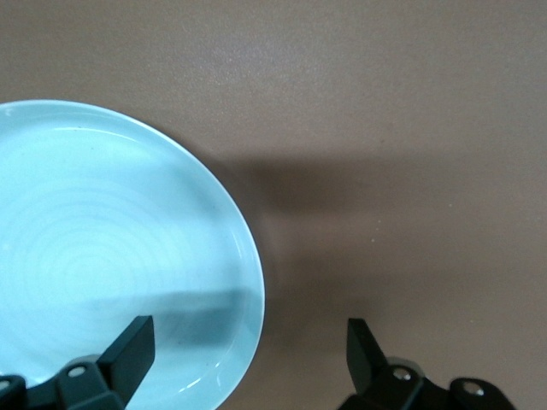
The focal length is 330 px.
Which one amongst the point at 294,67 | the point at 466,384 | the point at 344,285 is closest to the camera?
the point at 466,384

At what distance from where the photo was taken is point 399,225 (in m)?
0.171

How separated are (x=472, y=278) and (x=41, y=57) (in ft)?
0.798

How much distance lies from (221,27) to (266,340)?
16.3 centimetres

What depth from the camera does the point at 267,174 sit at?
16.5 centimetres

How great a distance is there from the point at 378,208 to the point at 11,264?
19.5 centimetres

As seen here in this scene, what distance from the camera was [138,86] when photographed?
15.6 cm

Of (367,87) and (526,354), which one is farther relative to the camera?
(526,354)

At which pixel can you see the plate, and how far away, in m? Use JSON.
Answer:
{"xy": [102, 256], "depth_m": 0.173}

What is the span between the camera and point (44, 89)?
0.156m

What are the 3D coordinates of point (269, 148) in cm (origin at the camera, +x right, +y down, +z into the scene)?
(-0.3, -2.9, 16.3)

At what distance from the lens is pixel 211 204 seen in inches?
6.53

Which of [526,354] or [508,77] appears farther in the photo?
[526,354]

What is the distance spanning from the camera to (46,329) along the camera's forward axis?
182mm

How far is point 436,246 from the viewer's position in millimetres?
174

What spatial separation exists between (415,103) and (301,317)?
12.5 cm

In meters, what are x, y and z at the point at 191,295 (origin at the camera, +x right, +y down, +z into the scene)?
(-0.045, 0.048, 0.178)

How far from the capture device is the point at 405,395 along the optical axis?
0.312 ft
